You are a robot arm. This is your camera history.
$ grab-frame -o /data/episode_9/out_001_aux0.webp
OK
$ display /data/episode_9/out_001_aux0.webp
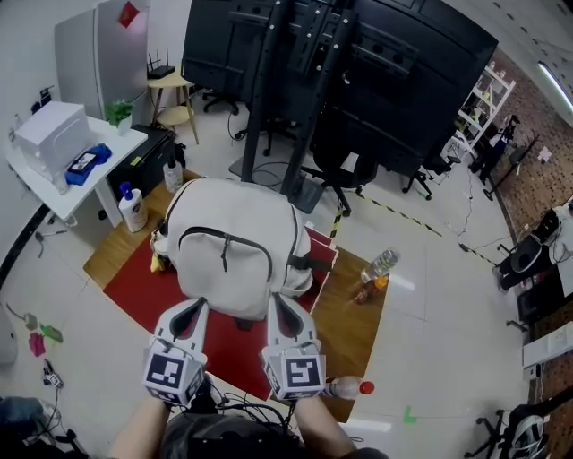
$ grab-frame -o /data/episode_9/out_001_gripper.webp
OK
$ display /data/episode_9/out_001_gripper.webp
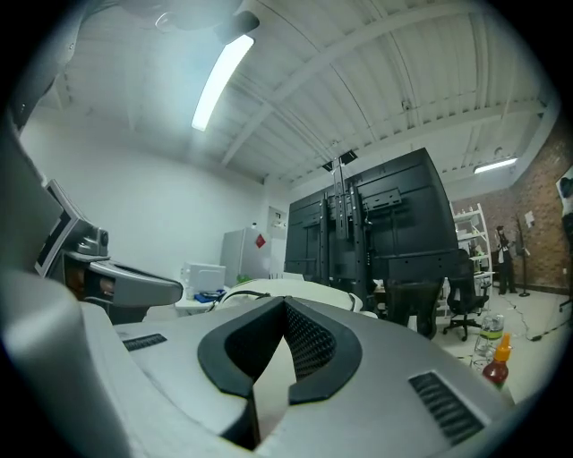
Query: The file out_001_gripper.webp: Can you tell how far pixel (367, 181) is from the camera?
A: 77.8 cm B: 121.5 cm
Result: A
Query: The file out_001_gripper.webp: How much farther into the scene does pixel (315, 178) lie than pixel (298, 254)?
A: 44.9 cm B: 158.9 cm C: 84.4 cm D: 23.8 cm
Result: B
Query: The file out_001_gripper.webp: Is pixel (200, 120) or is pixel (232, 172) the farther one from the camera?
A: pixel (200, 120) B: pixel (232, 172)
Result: B
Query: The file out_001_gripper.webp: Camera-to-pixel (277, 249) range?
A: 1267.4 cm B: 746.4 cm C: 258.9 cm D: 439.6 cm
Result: C
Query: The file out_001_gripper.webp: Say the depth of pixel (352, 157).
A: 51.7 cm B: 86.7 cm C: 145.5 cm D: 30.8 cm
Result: B
